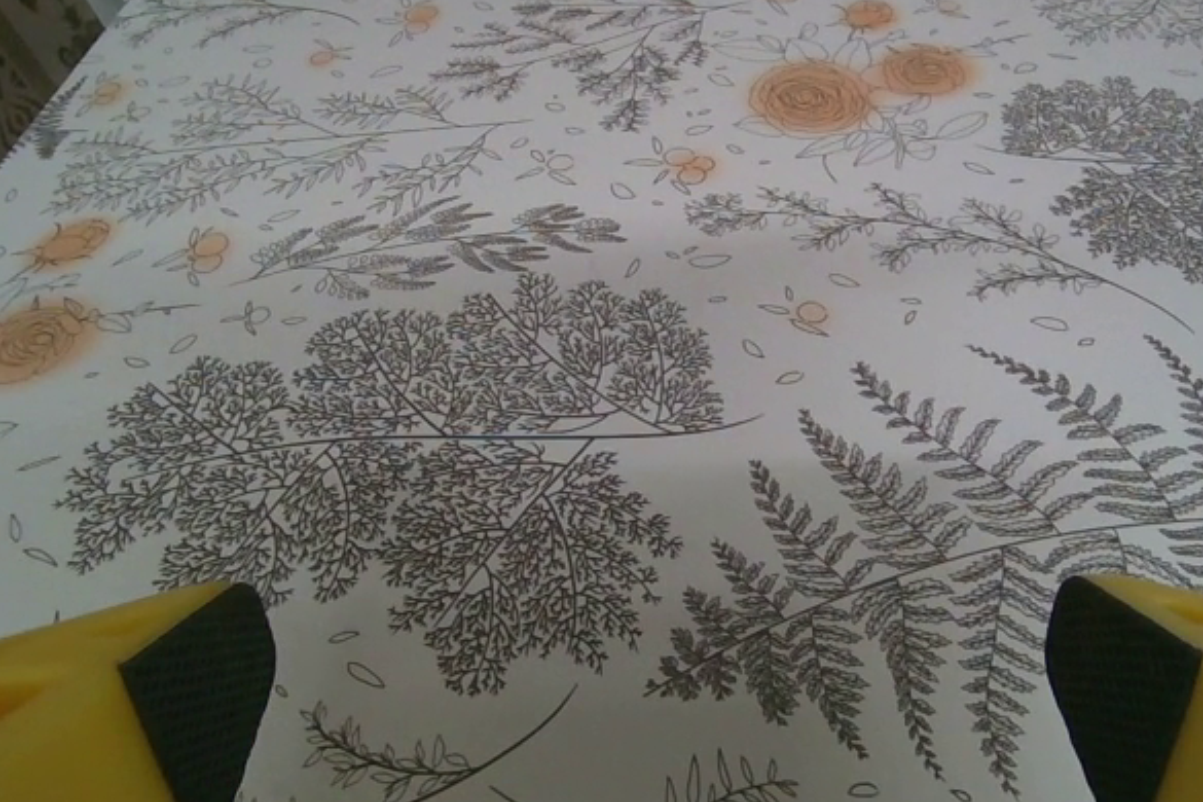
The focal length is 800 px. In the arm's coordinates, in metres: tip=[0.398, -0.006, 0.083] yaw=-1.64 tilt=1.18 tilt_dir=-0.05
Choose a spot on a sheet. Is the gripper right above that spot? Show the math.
Sheet: pixel (659, 317)
Spot straight below the gripper: (675, 763)
Gap right in the image ≈ -0.001 m
Gap up in the image ≈ 0.105 m
Image right, in the arm's axes = (cos(yaw), sin(yaw)) = (cos(-1.64), sin(-1.64)) = (-0.069, -0.998)
Image up, in the arm's axes = (-sin(yaw), cos(yaw)) = (0.998, -0.069)
Move = gap right × image right + gap up × image up = -0.001 × (-0.069, -0.998) + 0.105 × (0.998, -0.069) = (0.105, -0.006) m
Goal = tip + move = (0.398, -0.006) + (0.105, -0.006) = (0.503, -0.012) m
Distance to move = √(0.105² + (-0.006)²) = 0.105 m
Lined up (within 0.02 m)? 0.105 ≥ 0.02, so no
